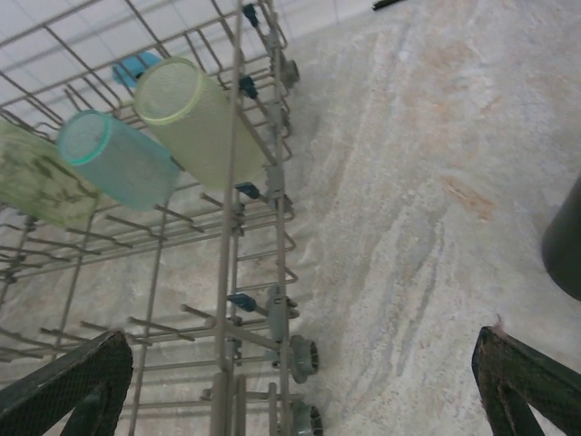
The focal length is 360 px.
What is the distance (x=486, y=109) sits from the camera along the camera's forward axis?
0.345m

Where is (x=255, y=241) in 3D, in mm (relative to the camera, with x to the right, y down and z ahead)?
(-39, 23, 366)

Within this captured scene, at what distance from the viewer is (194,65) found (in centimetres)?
26.7

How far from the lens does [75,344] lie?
381 mm

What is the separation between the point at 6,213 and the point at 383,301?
554mm

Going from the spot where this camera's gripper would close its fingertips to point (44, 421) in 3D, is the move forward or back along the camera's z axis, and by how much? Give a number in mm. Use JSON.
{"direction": "back", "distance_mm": 30}

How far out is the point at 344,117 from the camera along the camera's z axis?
0.403m

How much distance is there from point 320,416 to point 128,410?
7.32 inches

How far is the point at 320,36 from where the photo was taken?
48.7 centimetres

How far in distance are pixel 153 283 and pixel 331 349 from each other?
206 mm

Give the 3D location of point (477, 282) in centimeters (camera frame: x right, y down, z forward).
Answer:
(14.4, 5.1, 27.7)

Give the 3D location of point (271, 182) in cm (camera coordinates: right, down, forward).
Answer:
(-1.8, -2.9, 28.7)

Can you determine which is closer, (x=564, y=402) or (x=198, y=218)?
(x=564, y=402)

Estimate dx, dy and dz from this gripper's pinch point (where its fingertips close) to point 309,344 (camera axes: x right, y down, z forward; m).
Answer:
(0.010, 0.063, 0.179)

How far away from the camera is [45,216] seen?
391 millimetres

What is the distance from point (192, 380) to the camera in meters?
0.320

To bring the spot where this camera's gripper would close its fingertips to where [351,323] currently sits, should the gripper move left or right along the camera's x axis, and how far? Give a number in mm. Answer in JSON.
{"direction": "right", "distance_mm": 46}

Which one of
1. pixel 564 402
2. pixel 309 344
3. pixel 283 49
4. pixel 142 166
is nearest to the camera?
pixel 564 402

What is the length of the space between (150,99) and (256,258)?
0.172m

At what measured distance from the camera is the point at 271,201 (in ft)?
0.922

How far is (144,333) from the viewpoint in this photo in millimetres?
342

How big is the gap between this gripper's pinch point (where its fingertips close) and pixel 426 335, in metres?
0.211

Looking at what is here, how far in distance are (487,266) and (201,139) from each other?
25.1 centimetres

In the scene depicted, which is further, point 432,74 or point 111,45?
point 111,45

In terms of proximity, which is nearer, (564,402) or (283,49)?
(564,402)

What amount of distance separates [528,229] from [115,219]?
0.423m

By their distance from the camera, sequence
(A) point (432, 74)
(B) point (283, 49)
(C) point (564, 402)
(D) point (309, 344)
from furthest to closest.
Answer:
(B) point (283, 49)
(A) point (432, 74)
(D) point (309, 344)
(C) point (564, 402)
